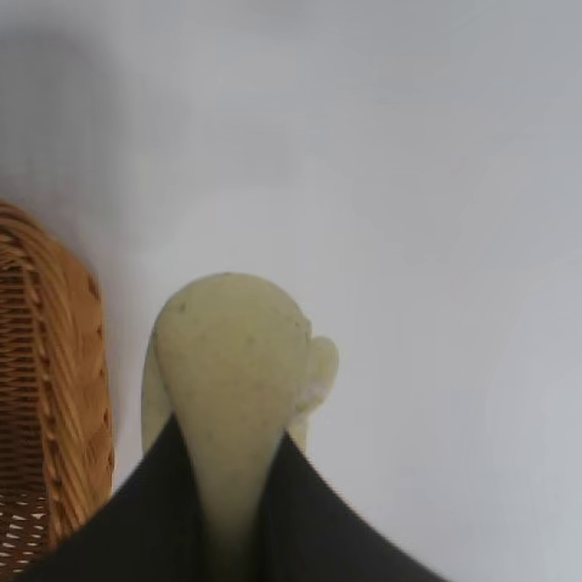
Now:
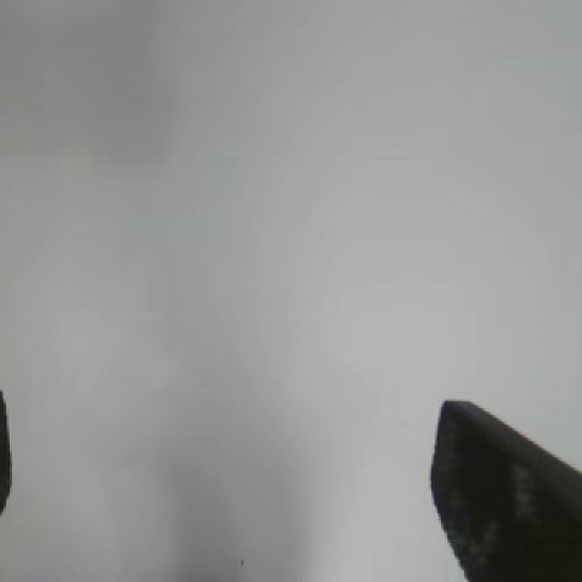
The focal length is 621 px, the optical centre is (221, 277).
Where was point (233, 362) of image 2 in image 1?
out of view
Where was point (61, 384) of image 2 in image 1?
out of view
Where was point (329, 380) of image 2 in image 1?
out of view
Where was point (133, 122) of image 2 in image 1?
[392, 382]
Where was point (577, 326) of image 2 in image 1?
out of view
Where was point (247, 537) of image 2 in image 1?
out of view
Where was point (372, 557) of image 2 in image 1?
out of view
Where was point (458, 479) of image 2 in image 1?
on the gripper
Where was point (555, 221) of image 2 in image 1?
out of view
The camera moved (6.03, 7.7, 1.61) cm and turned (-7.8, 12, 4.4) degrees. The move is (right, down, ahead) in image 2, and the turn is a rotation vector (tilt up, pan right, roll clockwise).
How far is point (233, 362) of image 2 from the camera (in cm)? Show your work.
In image 1: out of view, so can't triangulate
Estimated depth: about 31.9 cm
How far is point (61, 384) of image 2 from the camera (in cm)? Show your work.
In image 1: out of view, so can't triangulate
Estimated depth: about 32.2 cm
